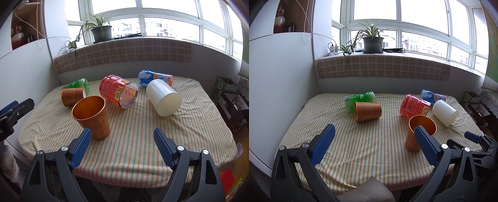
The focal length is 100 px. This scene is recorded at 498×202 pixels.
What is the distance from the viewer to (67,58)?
51.4cm

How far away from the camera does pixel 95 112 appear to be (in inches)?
8.82

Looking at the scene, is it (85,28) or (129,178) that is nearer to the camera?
(129,178)

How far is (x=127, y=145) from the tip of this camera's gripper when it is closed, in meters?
0.081

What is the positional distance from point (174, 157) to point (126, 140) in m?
0.148

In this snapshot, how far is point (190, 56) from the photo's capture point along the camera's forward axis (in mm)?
399

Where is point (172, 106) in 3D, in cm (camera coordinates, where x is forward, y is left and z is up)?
(21.7, -12.5, -0.7)

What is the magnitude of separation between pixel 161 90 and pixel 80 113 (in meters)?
0.193

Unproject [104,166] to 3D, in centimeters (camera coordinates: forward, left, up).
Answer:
(15.2, 3.5, -12.0)

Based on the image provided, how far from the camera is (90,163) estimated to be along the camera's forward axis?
0.161 metres

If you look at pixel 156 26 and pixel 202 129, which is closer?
pixel 202 129

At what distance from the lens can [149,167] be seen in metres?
0.139

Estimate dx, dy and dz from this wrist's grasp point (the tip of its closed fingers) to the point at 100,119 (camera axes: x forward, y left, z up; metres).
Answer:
(0.040, 0.042, 0.008)

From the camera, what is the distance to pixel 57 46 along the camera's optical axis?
53.4 centimetres

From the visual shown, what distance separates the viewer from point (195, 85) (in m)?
0.327

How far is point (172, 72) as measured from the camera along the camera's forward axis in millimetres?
485

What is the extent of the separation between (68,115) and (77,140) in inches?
9.97

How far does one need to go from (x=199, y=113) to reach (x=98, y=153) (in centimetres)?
29.4

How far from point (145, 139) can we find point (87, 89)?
0.302 m

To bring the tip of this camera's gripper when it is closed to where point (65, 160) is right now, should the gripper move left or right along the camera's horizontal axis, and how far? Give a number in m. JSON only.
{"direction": "left", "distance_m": 0.045}

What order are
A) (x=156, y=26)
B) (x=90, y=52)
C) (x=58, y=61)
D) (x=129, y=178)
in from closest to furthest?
1. (x=129, y=178)
2. (x=90, y=52)
3. (x=58, y=61)
4. (x=156, y=26)

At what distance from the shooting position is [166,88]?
212mm

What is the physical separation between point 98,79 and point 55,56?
1.398 feet

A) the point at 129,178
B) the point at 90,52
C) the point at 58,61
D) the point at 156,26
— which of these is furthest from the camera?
the point at 156,26

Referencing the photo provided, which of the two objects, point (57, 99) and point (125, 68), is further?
point (125, 68)

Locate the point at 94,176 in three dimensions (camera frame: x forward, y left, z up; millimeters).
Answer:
(141, 54, -141)

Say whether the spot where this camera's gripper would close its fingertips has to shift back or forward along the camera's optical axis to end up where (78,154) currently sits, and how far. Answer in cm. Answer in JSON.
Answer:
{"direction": "back", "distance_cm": 6.0}
